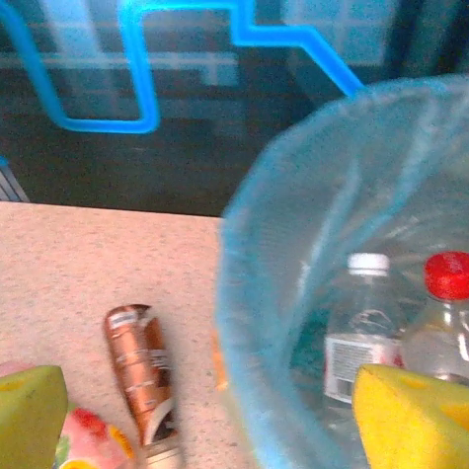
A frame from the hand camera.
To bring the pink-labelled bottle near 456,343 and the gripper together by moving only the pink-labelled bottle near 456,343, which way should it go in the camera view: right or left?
Left
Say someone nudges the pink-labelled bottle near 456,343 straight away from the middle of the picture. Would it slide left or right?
Right
